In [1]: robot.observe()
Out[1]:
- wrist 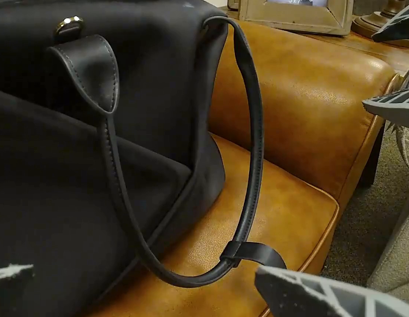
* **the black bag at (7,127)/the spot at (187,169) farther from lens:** The spot at (187,169)
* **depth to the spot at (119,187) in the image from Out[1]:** 9 inches
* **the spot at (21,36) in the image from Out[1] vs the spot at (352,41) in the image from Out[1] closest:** The spot at (21,36) in the image from Out[1]
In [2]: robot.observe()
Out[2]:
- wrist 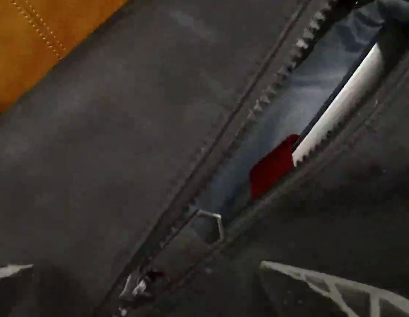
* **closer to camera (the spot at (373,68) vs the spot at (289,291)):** The spot at (289,291)
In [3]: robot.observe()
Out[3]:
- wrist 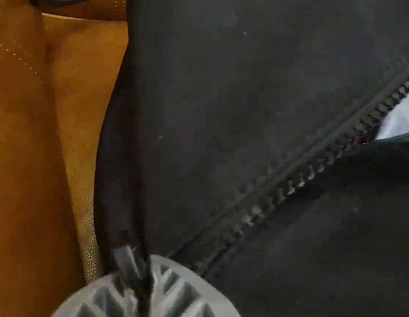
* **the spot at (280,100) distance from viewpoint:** 5 inches
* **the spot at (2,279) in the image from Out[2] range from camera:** 3 inches
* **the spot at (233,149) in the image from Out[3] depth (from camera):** 5 inches
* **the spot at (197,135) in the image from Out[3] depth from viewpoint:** 5 inches
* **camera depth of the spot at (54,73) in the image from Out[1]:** 9 inches
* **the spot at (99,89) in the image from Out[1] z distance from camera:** 8 inches
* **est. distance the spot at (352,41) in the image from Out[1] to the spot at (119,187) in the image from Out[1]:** 36 inches
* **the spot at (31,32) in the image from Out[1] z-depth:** 8 inches
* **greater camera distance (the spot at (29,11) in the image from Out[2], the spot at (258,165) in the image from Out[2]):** The spot at (29,11) in the image from Out[2]
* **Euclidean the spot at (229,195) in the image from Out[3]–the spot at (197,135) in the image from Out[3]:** 1 inch
